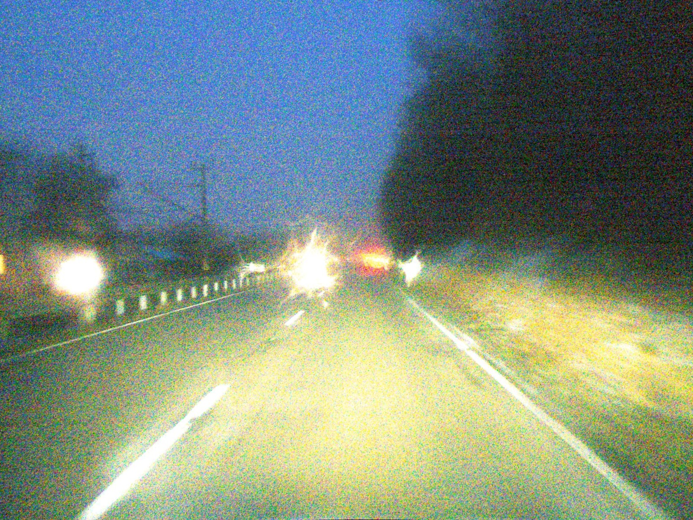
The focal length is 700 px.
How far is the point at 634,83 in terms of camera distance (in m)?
12.2

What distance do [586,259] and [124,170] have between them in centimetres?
1042

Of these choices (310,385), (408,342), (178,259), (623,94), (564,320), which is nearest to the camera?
(310,385)

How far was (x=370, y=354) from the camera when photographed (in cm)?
1115

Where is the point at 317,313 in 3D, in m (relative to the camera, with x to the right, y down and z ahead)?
(-0.79, 1.39, 19.24)

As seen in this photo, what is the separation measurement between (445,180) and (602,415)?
40.3m

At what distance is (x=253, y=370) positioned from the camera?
952 cm

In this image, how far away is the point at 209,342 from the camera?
12.7m

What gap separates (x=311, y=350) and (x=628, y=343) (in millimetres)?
5157

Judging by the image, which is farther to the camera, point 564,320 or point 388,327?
point 388,327

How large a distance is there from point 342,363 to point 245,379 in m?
1.77

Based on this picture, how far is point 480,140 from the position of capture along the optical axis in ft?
95.6

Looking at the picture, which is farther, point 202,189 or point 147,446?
point 202,189

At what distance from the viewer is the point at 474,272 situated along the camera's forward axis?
1028 inches

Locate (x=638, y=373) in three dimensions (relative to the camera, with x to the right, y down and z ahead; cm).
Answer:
(334, 124, 793)

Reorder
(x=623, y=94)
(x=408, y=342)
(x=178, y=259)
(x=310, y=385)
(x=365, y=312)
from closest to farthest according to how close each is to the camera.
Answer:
(x=310, y=385) < (x=408, y=342) < (x=623, y=94) < (x=178, y=259) < (x=365, y=312)

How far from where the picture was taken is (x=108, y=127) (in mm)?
16109

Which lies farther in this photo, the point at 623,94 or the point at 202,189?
the point at 202,189

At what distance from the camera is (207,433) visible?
6246 mm

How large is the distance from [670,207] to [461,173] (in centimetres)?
3430

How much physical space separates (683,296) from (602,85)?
7.32m

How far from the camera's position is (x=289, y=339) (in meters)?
13.3

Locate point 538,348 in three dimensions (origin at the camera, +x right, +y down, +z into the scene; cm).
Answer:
(297, 131, 1076)
